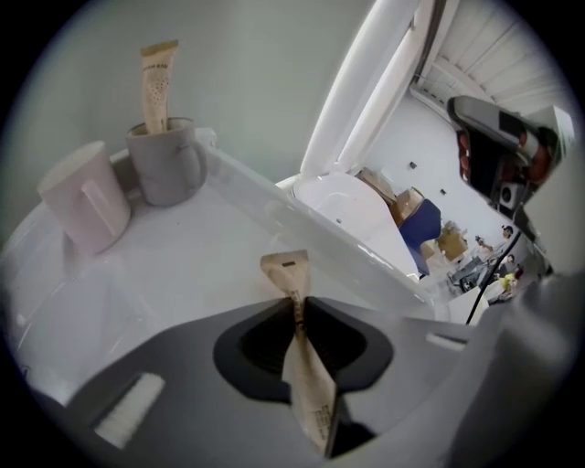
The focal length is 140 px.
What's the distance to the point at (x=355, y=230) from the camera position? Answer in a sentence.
It's roughly 1.23 metres from the lens.
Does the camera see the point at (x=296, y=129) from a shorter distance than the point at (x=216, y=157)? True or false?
false
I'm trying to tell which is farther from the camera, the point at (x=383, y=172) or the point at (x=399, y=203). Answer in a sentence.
The more distant is the point at (x=383, y=172).
